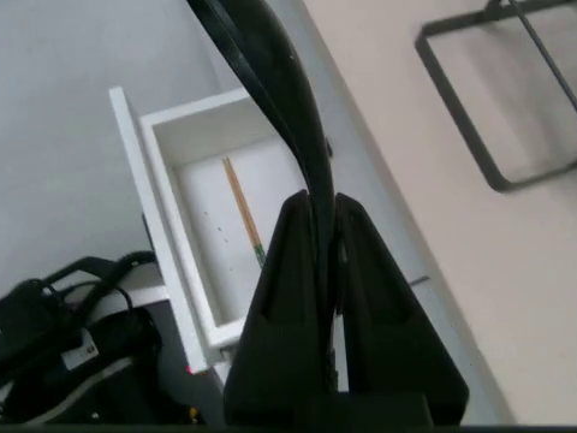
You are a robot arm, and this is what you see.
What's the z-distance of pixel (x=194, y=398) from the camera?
Depth: 701 millimeters.
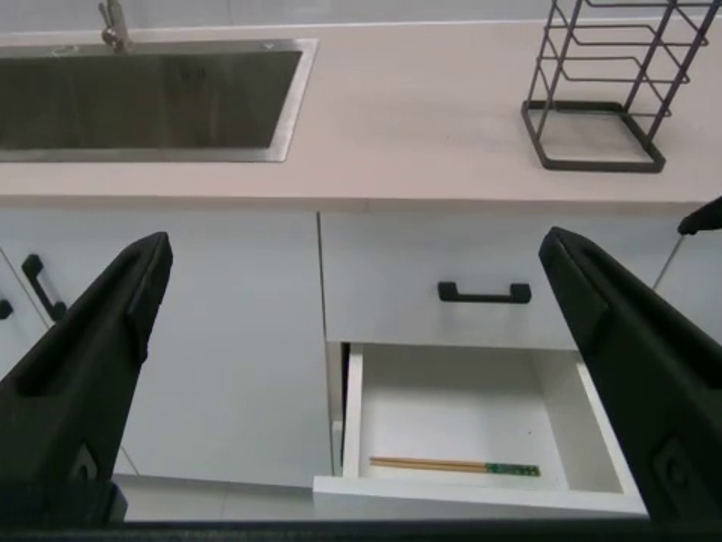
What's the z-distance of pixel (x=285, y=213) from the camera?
Depth: 520 millimeters.
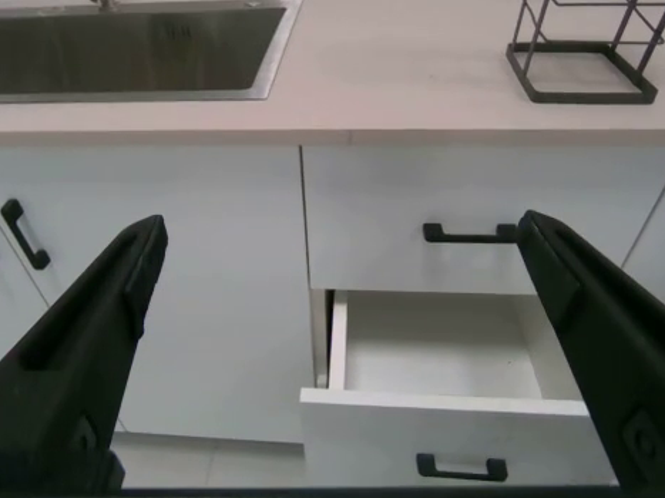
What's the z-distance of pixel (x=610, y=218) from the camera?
Depth: 533 millimeters.
